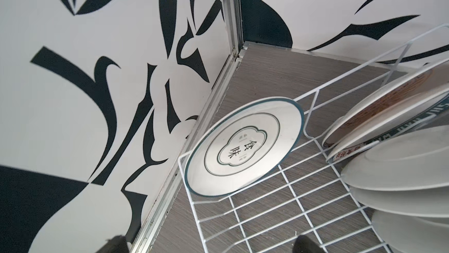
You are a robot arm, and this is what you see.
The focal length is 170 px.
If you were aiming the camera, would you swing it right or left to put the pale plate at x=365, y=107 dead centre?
right

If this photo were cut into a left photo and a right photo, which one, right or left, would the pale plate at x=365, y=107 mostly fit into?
right

